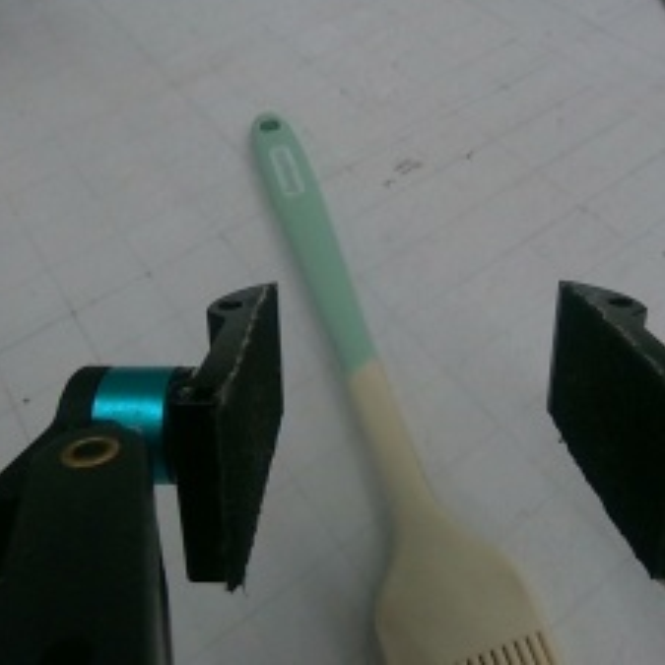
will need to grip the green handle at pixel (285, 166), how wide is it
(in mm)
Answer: roughly 14 mm
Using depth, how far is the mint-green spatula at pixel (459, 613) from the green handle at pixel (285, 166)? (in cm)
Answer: roughly 14.4 cm
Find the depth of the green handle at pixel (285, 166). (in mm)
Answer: roughly 211 mm
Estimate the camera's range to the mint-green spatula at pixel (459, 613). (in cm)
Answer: roughly 12.4 cm
